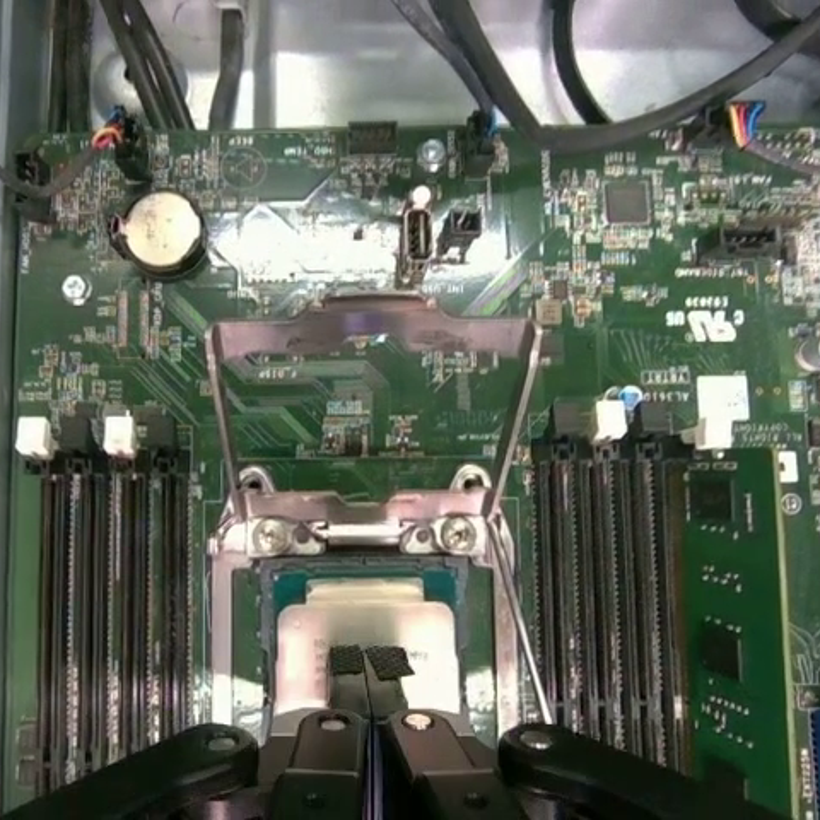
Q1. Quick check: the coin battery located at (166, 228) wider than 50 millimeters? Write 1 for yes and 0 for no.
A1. 0

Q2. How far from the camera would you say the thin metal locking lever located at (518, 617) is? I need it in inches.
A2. Around 6.6 inches.

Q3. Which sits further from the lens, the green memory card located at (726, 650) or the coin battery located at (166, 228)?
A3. That's the coin battery.

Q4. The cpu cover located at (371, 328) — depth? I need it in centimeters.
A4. Its depth is about 11.9 centimeters.

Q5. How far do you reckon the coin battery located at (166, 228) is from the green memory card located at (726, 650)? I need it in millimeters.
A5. My estimate is 166 millimeters.

